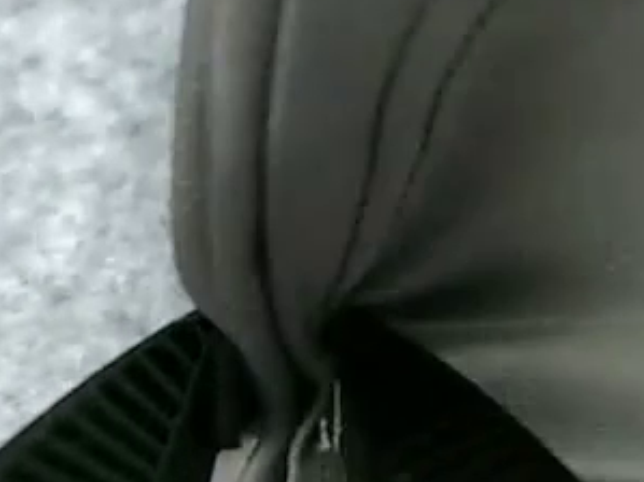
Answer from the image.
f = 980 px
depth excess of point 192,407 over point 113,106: 0.9 inches
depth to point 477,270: 4.3 inches
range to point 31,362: 4.4 inches
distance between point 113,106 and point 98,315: 1.2 inches
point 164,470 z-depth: 3.8 inches
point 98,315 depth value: 4.1 inches
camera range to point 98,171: 3.5 inches
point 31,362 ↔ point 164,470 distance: 1.0 inches
